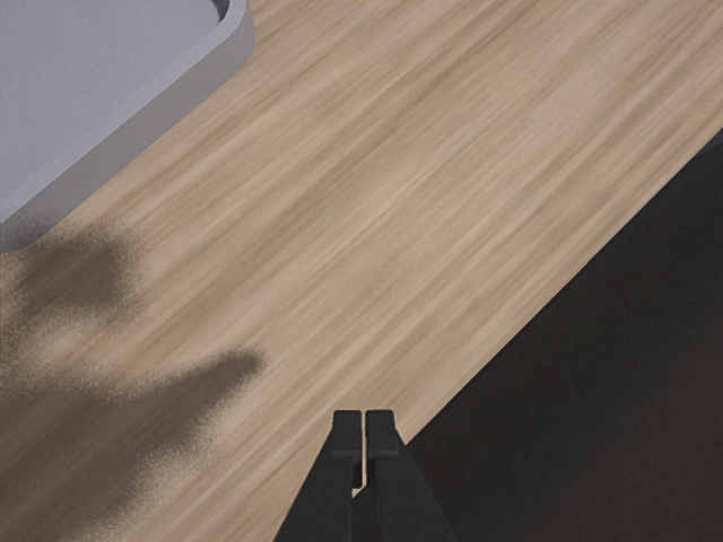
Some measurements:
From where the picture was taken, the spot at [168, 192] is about 22.6 centimeters away.
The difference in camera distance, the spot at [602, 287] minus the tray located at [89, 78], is 15.5 centimeters.
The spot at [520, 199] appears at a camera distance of 23.7 centimeters.
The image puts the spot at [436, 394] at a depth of 21.7 centimeters.
